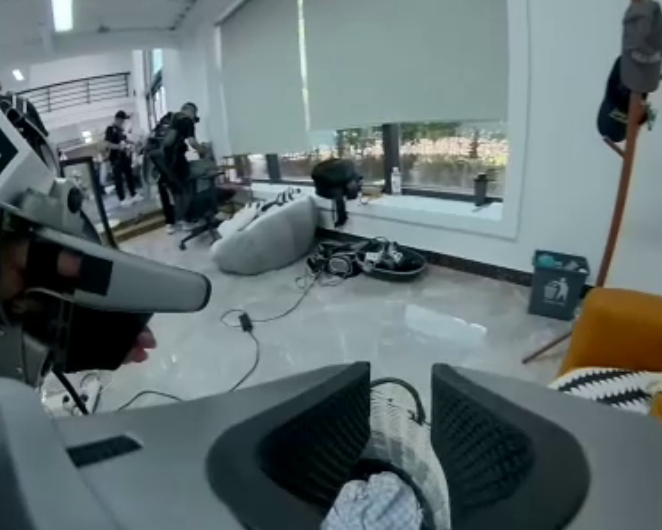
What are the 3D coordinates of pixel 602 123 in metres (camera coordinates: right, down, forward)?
(0.799, -0.426, 0.482)

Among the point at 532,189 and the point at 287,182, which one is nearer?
the point at 532,189

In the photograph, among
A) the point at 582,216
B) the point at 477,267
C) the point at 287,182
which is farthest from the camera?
the point at 287,182

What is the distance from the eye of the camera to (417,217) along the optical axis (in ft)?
5.169

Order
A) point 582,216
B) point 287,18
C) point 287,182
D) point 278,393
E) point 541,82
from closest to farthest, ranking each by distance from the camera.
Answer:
1. point 278,393
2. point 541,82
3. point 582,216
4. point 287,18
5. point 287,182

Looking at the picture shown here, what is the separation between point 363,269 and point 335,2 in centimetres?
194.6

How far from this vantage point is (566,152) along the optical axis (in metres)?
0.818

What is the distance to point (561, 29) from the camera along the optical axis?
60.3cm

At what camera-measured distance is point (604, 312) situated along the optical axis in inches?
14.78

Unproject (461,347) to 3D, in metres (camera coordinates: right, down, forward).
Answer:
(0.521, 0.355, 1.006)

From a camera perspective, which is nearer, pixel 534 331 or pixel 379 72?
pixel 534 331

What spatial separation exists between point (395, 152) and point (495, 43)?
0.964 meters

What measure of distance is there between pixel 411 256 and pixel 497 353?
2.638 ft

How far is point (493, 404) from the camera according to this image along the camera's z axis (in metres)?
0.070

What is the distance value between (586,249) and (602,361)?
82.2cm

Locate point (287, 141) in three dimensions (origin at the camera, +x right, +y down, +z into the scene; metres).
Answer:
(-0.447, -1.148, 2.440)

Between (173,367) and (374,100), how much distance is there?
1.907 metres

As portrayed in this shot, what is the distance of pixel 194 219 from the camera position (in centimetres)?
247.5

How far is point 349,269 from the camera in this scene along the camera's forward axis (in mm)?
1644

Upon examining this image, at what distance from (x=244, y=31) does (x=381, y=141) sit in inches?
82.79

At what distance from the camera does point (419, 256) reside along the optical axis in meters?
1.576

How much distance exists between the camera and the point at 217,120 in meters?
3.118

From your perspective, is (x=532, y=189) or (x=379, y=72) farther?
(x=379, y=72)
